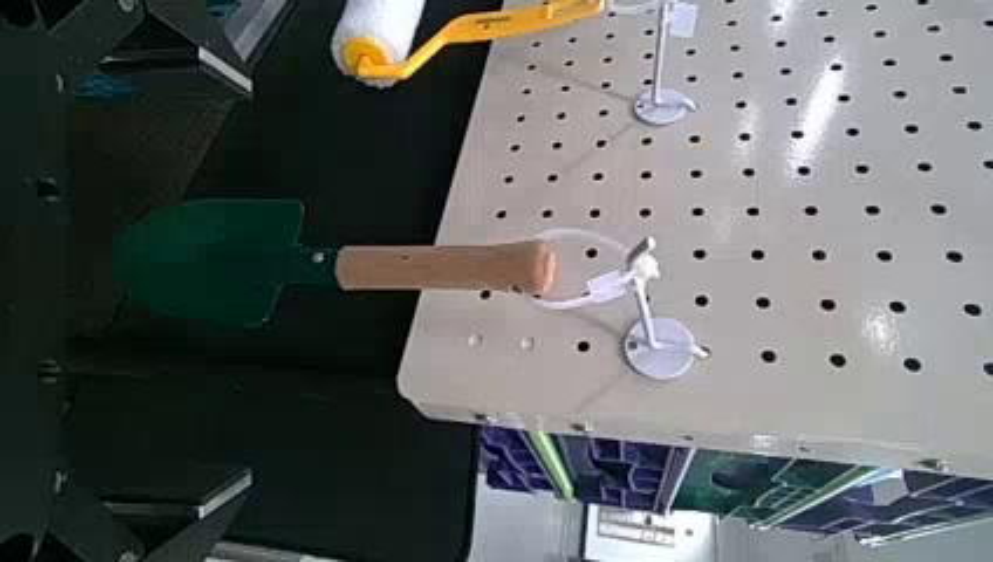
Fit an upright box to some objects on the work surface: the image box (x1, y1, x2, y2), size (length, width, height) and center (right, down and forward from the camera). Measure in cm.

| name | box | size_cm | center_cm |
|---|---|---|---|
| white suction cup hook | [623, 237, 710, 379] | [3.5, 2.9, 8.9] | [7.0, 1.2, 21.2] |

